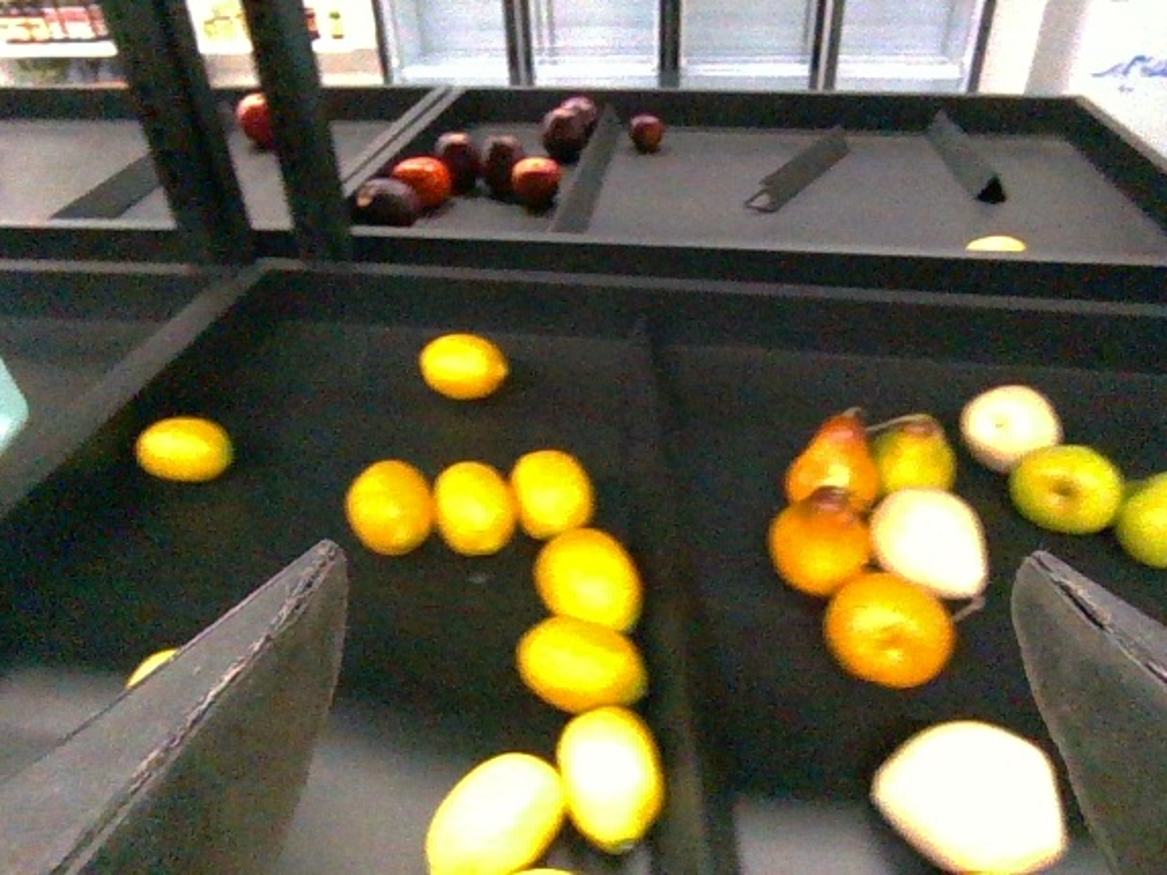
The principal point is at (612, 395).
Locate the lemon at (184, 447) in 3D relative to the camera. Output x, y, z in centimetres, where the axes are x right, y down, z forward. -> (-39.2, 4.8, 74.1)
